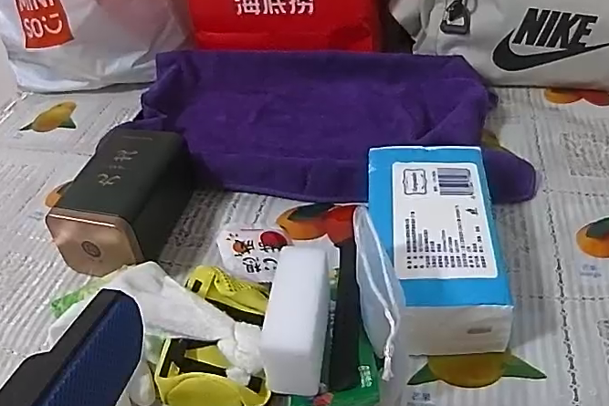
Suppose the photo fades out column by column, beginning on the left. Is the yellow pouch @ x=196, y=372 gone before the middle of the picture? yes
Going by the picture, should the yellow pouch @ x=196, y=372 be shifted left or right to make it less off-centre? right
